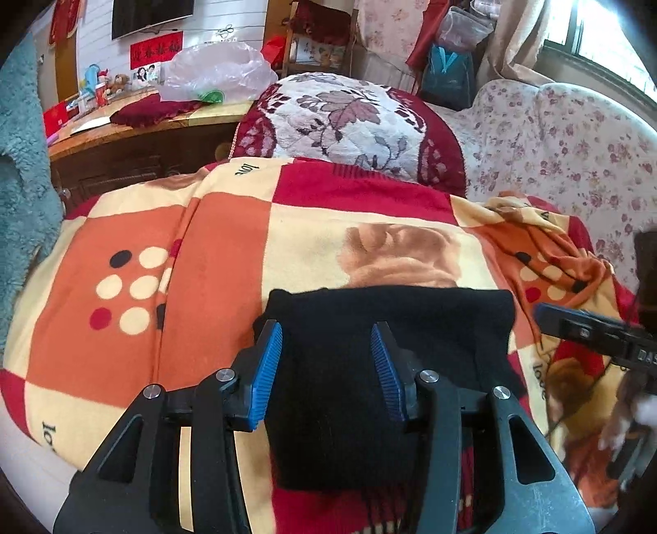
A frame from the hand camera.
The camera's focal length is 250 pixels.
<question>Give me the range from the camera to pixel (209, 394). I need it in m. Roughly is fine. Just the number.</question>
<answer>0.07</answer>
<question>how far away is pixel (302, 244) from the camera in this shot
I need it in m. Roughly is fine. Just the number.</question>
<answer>0.27</answer>
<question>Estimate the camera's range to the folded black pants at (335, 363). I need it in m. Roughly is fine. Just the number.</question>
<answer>0.16</answer>
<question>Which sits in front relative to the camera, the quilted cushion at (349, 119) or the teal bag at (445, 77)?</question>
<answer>quilted cushion</answer>
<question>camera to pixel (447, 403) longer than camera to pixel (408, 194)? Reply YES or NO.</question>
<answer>NO.</answer>
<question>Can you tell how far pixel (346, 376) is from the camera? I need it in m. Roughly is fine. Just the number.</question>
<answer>0.15</answer>
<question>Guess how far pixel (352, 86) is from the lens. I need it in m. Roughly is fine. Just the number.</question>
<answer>0.55</answer>
